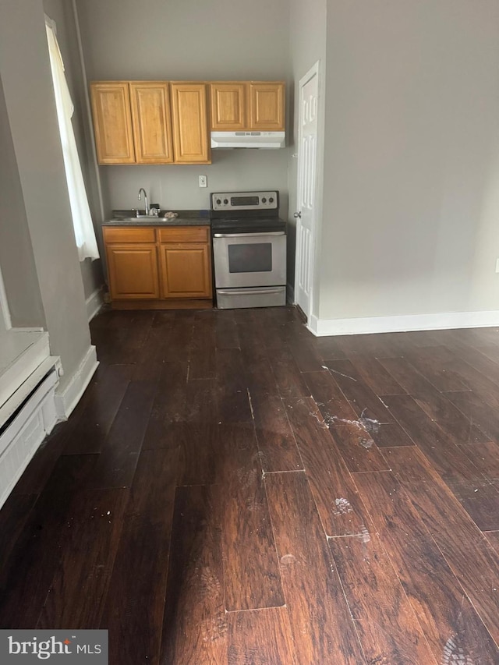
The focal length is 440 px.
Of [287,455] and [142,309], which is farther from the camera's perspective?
[142,309]

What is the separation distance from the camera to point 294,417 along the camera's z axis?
93.1 inches

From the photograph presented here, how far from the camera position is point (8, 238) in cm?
208

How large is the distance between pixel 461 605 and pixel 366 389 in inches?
56.1

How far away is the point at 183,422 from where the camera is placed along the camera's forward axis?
2.34 metres

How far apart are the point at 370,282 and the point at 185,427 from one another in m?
2.01

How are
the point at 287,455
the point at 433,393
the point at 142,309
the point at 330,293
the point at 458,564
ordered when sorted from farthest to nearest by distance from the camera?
the point at 142,309 → the point at 330,293 → the point at 433,393 → the point at 287,455 → the point at 458,564

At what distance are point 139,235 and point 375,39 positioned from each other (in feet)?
8.10

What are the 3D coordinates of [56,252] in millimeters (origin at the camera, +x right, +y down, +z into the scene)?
(-1052, -438, 2396)

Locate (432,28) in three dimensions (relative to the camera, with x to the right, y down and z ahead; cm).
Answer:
(125, -209, 301)

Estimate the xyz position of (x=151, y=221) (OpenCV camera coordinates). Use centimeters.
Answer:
(-92, -104, 414)

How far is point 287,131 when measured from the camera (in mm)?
4465

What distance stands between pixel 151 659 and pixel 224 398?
1.48 m

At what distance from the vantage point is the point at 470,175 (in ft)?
11.1

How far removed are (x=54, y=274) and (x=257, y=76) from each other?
3168 millimetres

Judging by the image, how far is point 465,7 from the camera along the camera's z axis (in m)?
3.01

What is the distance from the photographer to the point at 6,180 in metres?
1.99

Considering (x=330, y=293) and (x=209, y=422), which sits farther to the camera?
(x=330, y=293)

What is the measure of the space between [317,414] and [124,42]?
156 inches

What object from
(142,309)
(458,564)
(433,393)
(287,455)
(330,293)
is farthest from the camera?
(142,309)

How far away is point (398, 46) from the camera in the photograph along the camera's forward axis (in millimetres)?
3020

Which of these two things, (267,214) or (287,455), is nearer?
(287,455)

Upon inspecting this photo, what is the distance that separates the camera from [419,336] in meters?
3.53
